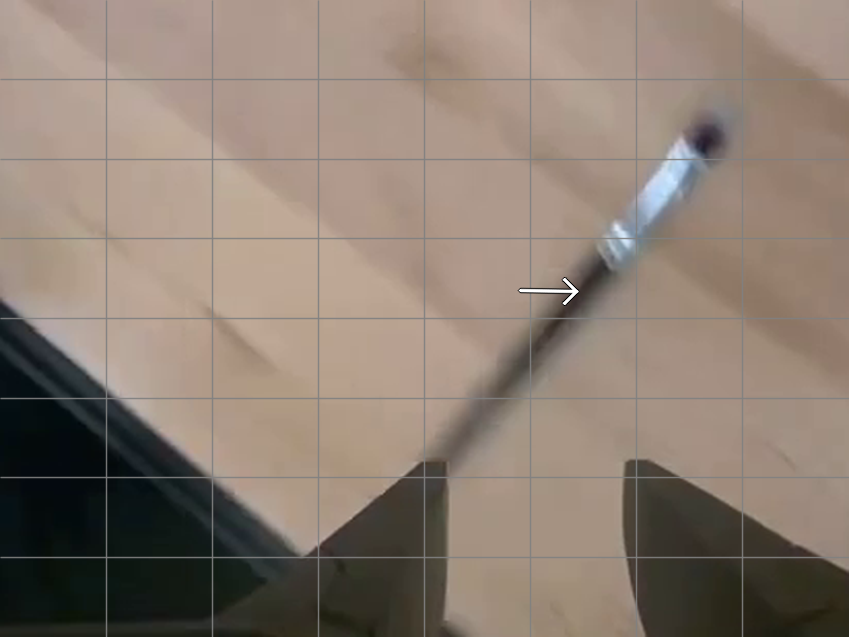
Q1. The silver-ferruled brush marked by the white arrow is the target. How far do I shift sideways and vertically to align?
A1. Approximately 0.6 inches to the right and 0.6 inches up.

